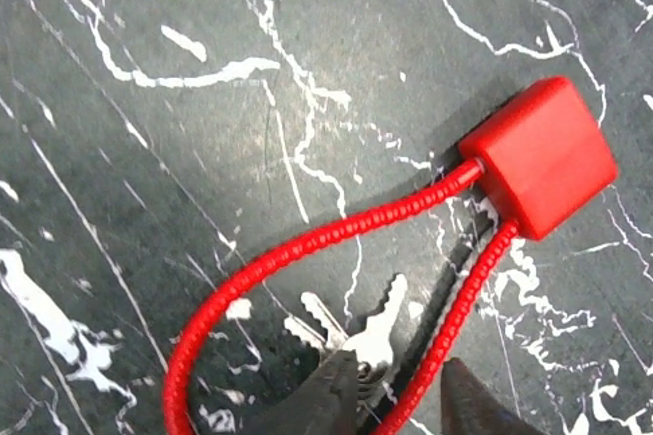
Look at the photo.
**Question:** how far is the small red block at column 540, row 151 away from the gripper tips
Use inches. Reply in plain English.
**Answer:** The small red block at column 540, row 151 is 2.6 inches away.

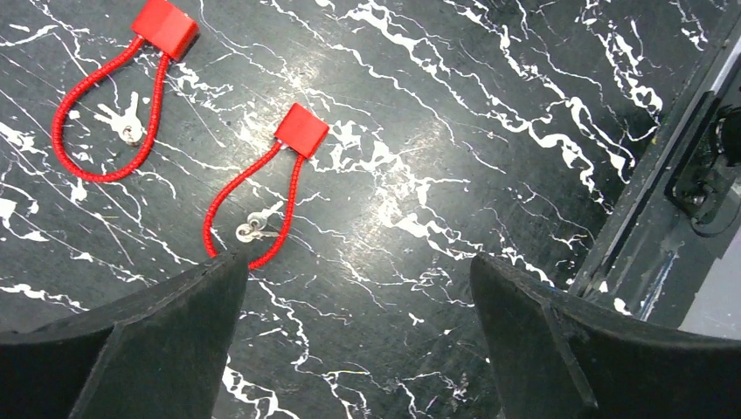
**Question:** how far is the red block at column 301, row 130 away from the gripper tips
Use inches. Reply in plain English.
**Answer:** The red block at column 301, row 130 is 6.5 inches away.

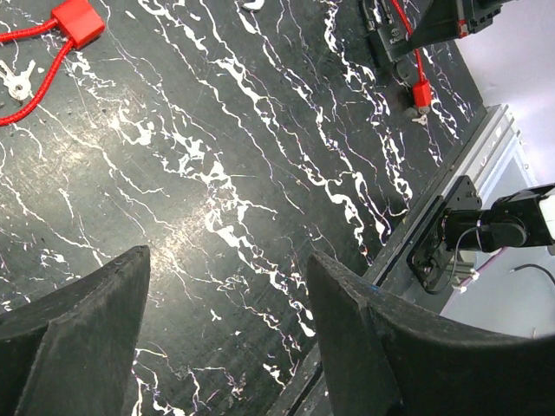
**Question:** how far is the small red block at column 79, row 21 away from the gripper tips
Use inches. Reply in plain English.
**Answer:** The small red block at column 79, row 21 is 10.9 inches away.

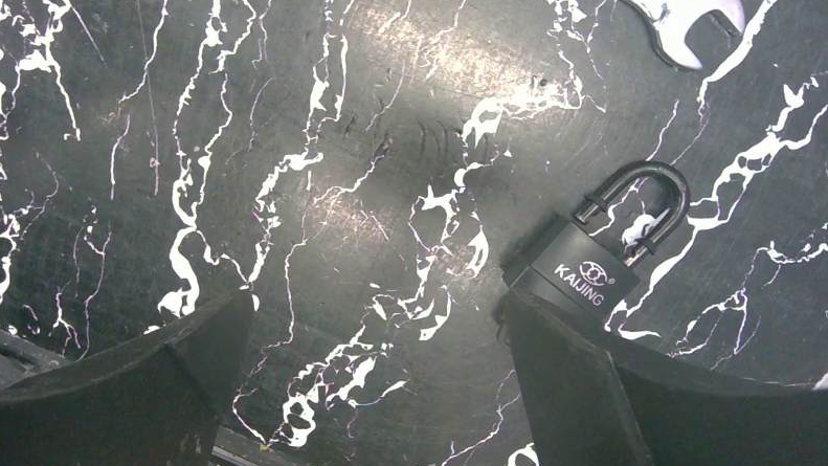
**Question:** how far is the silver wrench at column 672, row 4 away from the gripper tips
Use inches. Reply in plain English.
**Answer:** The silver wrench at column 672, row 4 is 8.1 inches away.

